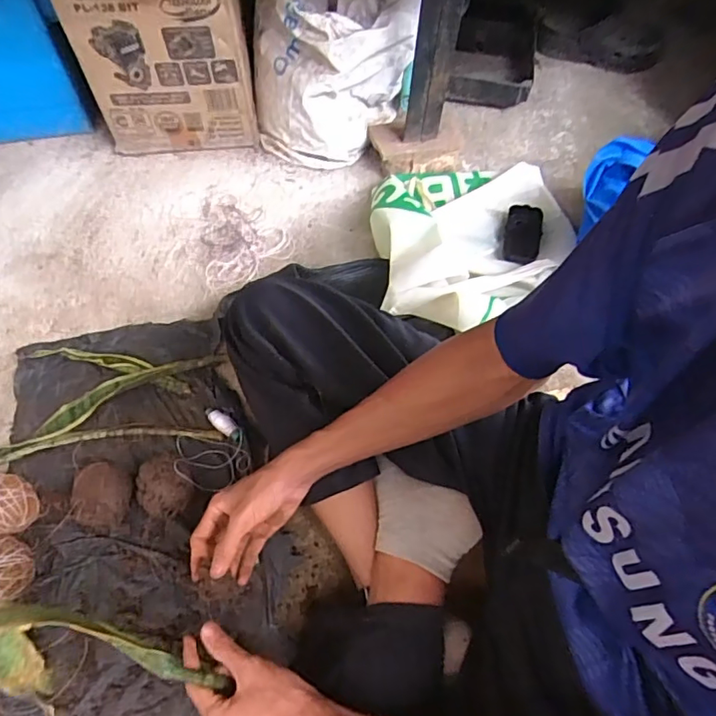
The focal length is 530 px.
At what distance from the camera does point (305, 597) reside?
0.587 metres

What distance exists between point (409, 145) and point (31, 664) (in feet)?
2.693

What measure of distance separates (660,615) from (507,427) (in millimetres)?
222

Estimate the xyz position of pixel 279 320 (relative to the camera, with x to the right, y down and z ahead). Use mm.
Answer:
(-85, -41, 575)

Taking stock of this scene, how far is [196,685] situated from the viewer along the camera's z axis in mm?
453

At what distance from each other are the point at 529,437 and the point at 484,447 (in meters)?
0.045

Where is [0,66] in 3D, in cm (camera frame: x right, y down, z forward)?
(-56.0, -45.6, 83.4)

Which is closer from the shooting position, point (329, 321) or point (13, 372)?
point (329, 321)

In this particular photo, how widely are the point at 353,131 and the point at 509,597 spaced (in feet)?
2.343

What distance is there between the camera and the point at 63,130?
3.070ft

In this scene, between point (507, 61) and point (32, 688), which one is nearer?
point (32, 688)

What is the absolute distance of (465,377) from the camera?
0.477 meters

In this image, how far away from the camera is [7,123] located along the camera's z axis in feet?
3.038

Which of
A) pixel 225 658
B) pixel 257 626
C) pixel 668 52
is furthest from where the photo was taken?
pixel 668 52

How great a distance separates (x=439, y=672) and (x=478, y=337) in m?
0.310

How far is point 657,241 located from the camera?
30.3 cm

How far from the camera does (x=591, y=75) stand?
1030mm

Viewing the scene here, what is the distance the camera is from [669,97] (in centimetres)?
100.1

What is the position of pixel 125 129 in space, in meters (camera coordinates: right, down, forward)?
(-0.383, -0.377, 0.878)

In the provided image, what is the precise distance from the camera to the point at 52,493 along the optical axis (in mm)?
642

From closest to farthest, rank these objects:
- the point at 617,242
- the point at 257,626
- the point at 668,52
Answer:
the point at 617,242 < the point at 257,626 < the point at 668,52

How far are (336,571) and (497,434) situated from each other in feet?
0.792

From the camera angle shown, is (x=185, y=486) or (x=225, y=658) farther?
(x=185, y=486)
